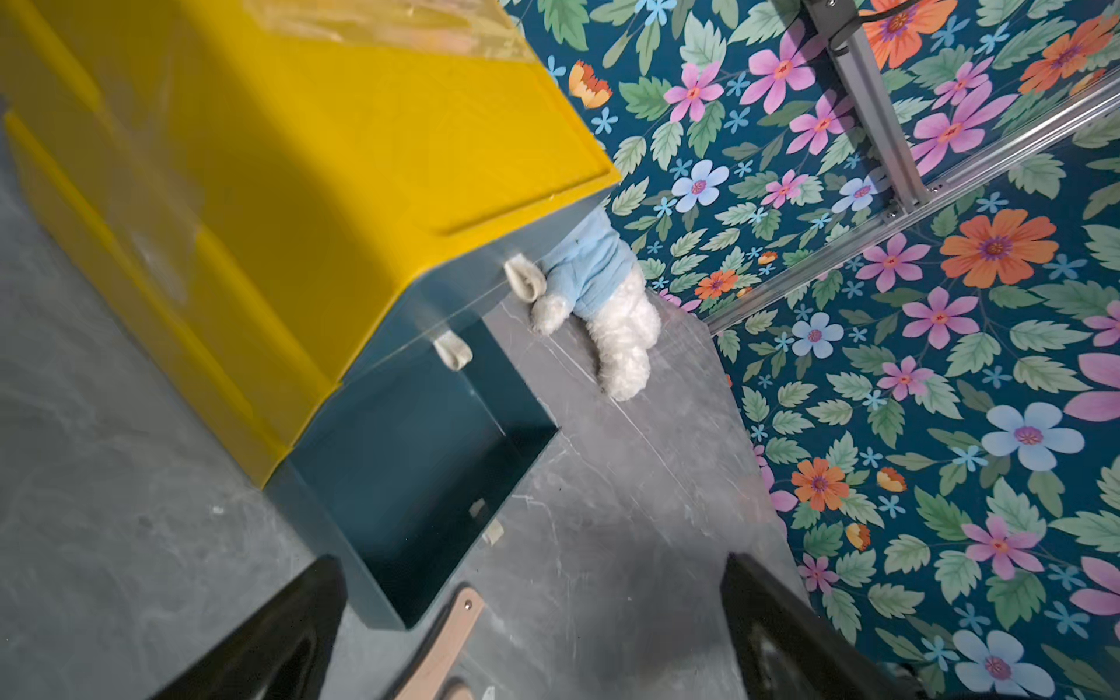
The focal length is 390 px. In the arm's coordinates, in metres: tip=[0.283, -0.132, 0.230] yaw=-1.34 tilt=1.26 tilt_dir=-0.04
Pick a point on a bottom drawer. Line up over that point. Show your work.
Bottom drawer: pixel (429, 441)
Where the gripper would land: (301, 646)
Offset right in the image ≈ 0.050 m
Offset up in the image ≈ 0.136 m
Image right, in the arm's axes = (cos(yaw), sin(yaw)) = (cos(-1.34), sin(-1.34)) = (0.229, -0.973)
Image up, in the arm's axes = (-sin(yaw), cos(yaw)) = (0.973, 0.229)
Move = offset right × image right + offset up × image up = 0.050 × (0.229, -0.973) + 0.136 × (0.973, 0.229) = (0.144, -0.018) m
Target = tip + move = (0.283, -0.132) + (0.144, -0.018) = (0.427, -0.150) m
Length of the move = √(0.144² + (-0.018)²) = 0.145 m
Lined up before the move (within 0.02 m)? 0.145 ≥ 0.02, so no
